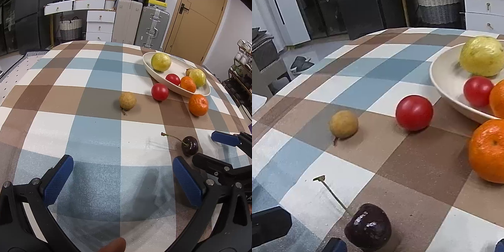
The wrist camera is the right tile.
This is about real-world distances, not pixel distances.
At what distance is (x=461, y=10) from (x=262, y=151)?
176.8 centimetres

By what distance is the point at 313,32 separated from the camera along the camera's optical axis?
2690 millimetres

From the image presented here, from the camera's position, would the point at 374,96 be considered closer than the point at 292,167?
No

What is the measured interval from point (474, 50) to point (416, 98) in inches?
3.63

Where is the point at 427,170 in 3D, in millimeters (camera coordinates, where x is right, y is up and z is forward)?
(36, -32, 157)

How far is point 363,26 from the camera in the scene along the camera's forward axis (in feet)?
6.730

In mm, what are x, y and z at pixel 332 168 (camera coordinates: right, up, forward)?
(-40, -35, 188)

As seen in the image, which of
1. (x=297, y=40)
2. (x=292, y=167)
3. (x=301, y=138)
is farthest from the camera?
(x=297, y=40)

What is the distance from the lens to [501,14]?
1.215 m

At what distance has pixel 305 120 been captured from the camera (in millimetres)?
272

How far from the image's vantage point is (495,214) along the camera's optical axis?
0.115 metres

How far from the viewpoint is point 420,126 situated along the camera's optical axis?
0.598 feet

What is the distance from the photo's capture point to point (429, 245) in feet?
0.373

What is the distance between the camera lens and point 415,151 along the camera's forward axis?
0.175m

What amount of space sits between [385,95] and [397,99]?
0.019 metres

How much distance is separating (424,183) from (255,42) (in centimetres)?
175.2

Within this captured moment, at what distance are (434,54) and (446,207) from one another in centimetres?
25.4

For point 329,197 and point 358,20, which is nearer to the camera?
point 329,197

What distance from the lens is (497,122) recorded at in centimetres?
12.6

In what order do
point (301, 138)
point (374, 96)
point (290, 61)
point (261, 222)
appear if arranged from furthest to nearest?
point (290, 61), point (374, 96), point (301, 138), point (261, 222)

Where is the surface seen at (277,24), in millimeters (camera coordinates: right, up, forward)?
(-1559, 1629, 2929)

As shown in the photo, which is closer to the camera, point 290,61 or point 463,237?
point 463,237

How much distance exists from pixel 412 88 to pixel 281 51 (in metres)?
3.581
